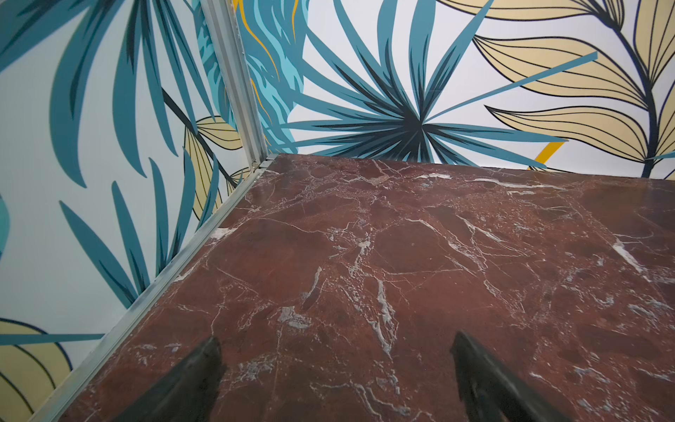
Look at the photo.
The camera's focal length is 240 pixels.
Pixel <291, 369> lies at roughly 18.5 centimeters from the camera.
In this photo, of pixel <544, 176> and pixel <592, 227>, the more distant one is pixel <544, 176>.
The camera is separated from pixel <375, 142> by 43.5 centimeters.
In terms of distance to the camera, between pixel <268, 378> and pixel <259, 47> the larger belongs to pixel <259, 47>.
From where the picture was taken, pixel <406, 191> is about 35.1 centimeters away.
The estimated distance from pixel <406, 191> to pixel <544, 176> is 21.5 centimeters.
